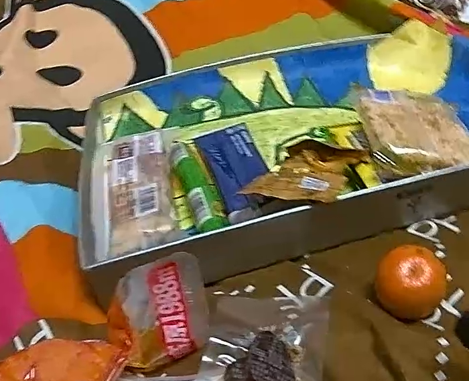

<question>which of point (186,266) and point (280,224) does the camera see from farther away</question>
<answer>Point (280,224)</answer>
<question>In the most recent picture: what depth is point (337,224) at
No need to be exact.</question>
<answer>Approx. 27 centimetres</answer>
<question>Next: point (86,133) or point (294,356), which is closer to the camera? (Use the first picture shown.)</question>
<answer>Point (294,356)</answer>
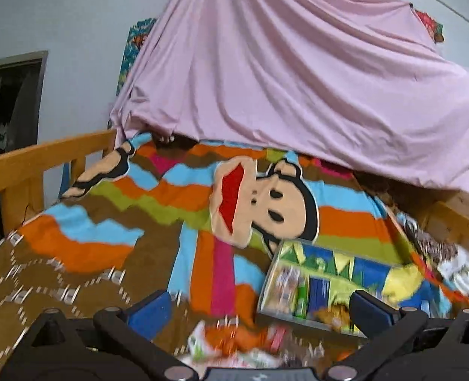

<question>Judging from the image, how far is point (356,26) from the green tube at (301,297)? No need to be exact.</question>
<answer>Approx. 90 centimetres</answer>
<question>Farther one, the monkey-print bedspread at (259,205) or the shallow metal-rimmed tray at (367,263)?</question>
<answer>The monkey-print bedspread</answer>
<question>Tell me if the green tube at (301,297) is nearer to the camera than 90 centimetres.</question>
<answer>Yes</answer>
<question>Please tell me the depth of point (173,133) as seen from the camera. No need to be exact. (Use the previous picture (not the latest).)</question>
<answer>Approx. 41 centimetres</answer>
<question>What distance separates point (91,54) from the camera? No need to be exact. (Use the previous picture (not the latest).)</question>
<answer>Approx. 52 centimetres</answer>
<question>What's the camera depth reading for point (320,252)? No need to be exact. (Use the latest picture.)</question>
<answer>Approx. 61 centimetres</answer>
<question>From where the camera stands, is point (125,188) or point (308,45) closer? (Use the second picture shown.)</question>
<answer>Point (125,188)</answer>
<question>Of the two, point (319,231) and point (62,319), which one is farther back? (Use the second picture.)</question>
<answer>Point (319,231)</answer>
